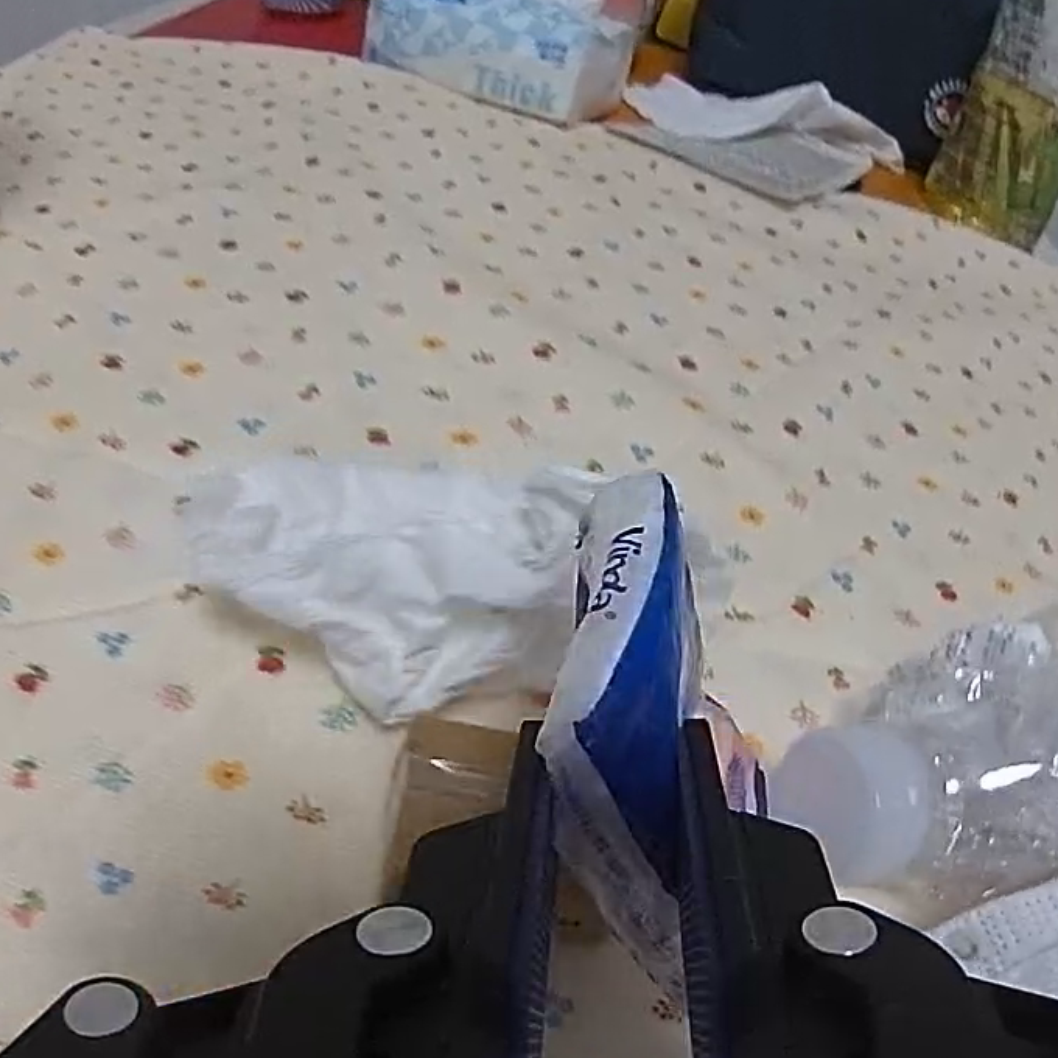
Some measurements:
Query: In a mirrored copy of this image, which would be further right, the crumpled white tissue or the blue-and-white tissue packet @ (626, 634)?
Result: the crumpled white tissue
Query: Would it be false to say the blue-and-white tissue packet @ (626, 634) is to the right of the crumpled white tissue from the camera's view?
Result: no
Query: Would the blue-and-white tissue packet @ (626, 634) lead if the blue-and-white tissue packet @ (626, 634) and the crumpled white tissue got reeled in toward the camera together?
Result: yes
